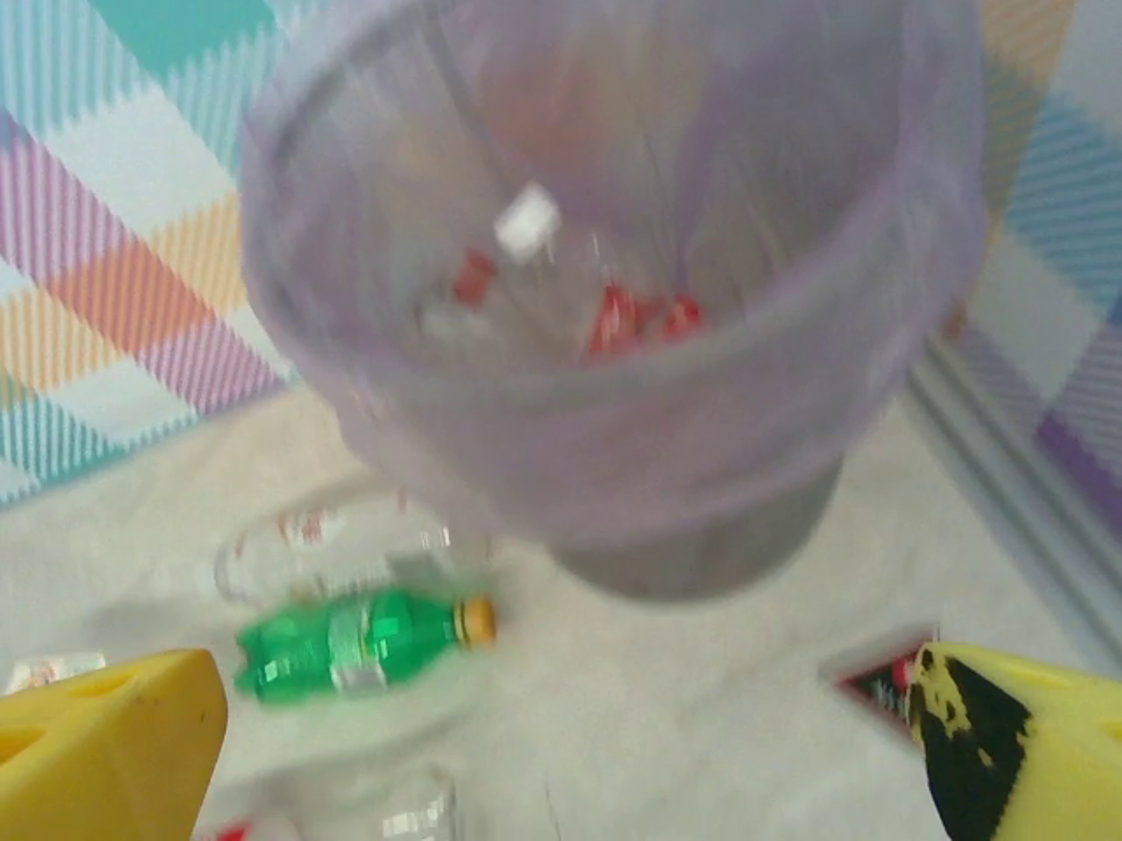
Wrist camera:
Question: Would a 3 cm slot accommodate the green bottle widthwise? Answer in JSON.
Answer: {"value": false}

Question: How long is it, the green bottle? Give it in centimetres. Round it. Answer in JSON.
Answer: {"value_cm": 16}

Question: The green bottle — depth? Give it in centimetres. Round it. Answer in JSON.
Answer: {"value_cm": 41}

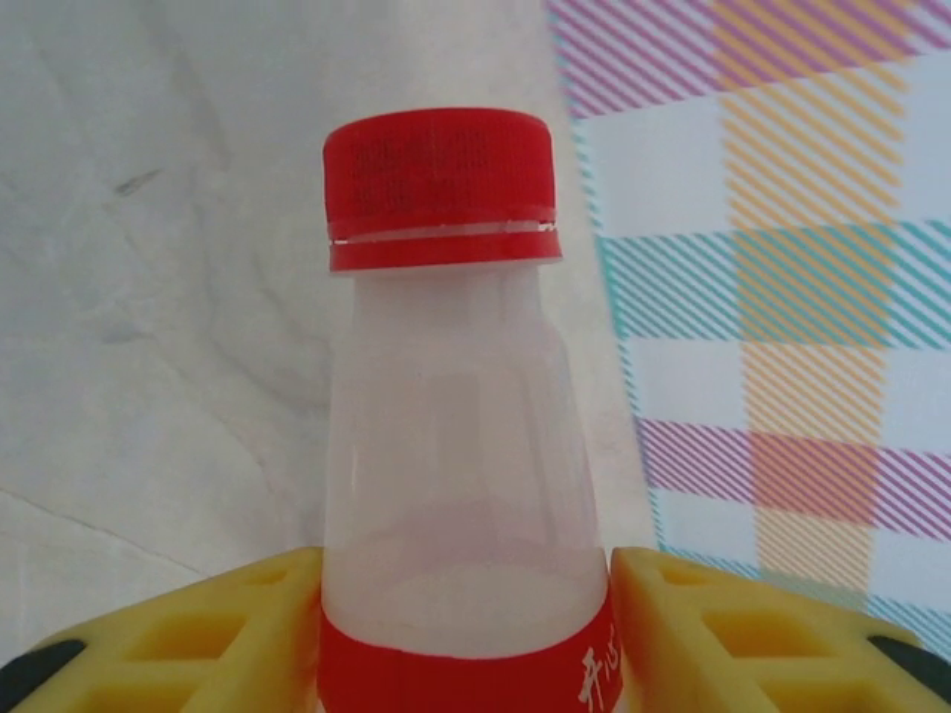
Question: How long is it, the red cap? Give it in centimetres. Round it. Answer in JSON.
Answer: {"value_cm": 3}

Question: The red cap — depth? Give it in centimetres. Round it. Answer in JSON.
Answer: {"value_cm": 7}

